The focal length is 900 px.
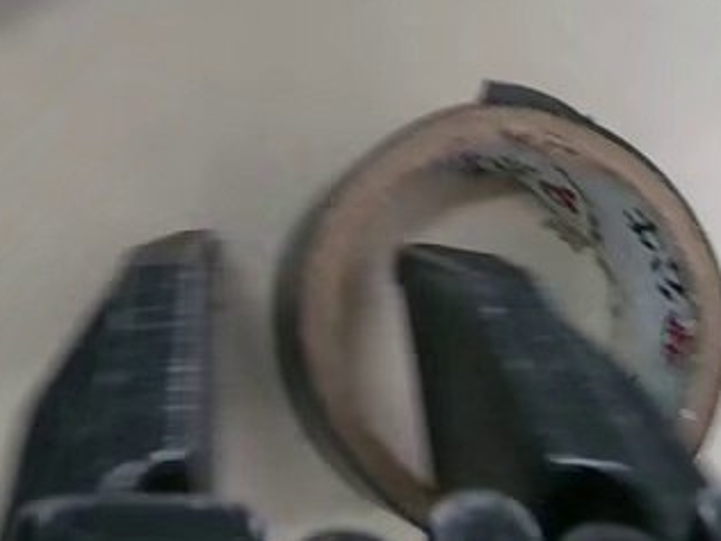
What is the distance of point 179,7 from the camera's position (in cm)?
10.9

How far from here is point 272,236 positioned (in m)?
0.110

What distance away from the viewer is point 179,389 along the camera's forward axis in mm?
74

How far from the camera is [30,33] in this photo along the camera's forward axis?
0.104m

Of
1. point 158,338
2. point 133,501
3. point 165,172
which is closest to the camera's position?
point 133,501

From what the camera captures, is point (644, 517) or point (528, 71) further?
point (528, 71)

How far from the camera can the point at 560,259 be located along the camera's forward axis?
129 millimetres

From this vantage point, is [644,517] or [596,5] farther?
[596,5]

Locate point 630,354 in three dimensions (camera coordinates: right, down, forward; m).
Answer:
(0.036, 0.011, 0.129)

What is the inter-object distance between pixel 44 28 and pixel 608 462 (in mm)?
79

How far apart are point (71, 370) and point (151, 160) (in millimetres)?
35

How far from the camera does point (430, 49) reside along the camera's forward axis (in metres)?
0.118

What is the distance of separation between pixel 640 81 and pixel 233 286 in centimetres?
6.2

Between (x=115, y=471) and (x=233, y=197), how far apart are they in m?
0.050

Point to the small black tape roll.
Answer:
(343,252)

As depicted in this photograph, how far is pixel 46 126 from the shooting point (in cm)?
10.3

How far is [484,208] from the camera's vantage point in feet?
0.400

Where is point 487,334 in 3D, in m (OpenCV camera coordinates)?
(0.012, 0.006, 0.090)
